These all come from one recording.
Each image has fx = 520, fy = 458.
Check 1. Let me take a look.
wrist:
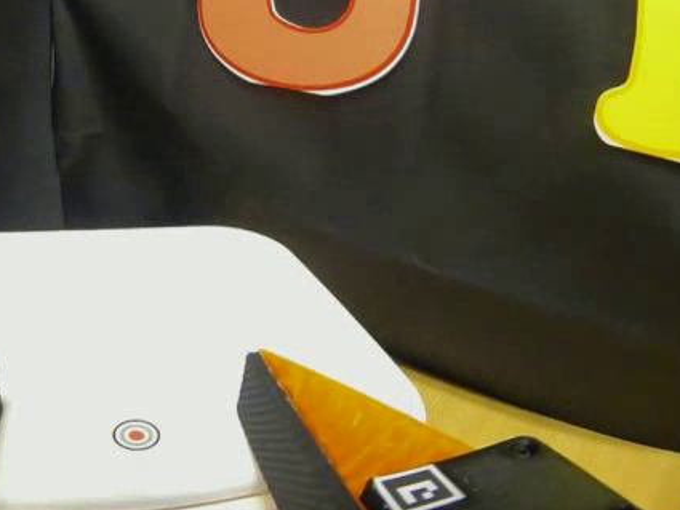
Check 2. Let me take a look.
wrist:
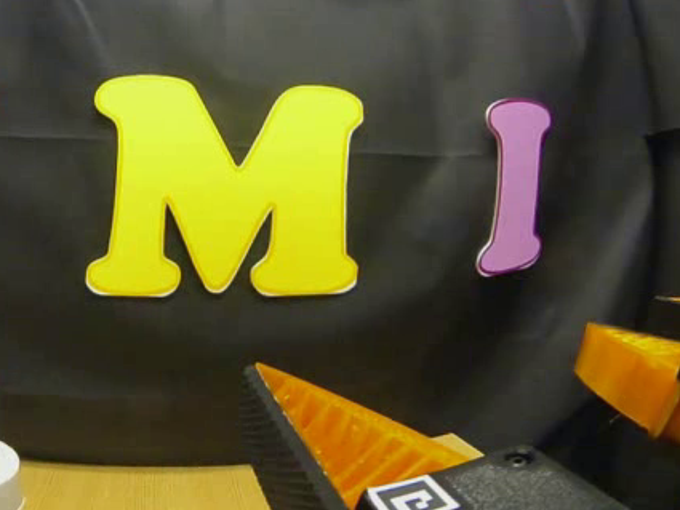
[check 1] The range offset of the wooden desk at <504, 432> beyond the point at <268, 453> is 39.1 centimetres.
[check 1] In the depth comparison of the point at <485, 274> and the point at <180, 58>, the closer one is the point at <485, 274>.
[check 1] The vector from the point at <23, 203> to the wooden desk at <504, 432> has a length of 79.1 centimetres.
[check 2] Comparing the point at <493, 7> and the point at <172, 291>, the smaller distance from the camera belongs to the point at <172, 291>.
